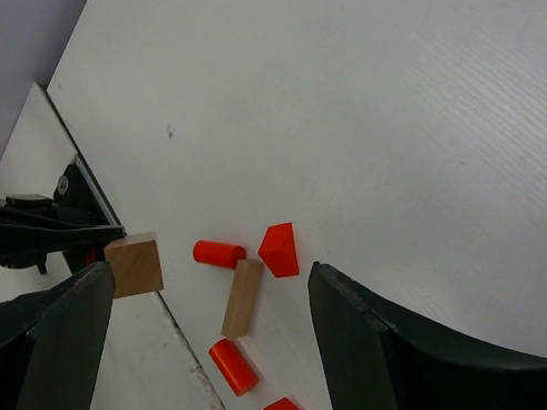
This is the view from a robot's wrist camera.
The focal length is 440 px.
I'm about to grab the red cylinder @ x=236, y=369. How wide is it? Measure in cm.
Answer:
2.6 cm
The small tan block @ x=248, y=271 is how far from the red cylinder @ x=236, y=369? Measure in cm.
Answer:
approx 9.4 cm
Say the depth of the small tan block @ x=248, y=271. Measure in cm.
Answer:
About 40.4 cm from the camera.
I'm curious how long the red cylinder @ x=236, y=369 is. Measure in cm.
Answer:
Around 5.2 cm long.
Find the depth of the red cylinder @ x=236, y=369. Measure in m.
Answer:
Estimated at 0.411 m.
